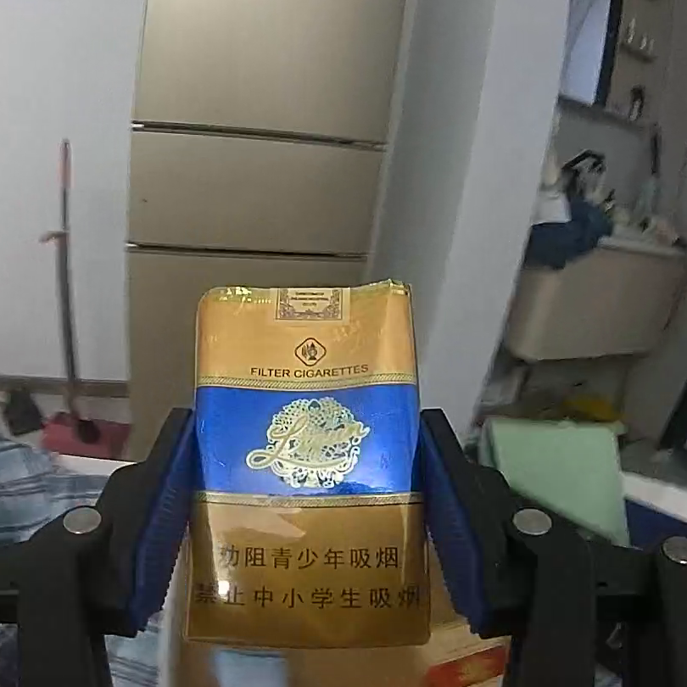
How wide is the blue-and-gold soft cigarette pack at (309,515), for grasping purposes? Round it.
5 cm
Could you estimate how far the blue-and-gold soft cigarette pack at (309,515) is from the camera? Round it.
The camera is 11 cm from the blue-and-gold soft cigarette pack at (309,515).
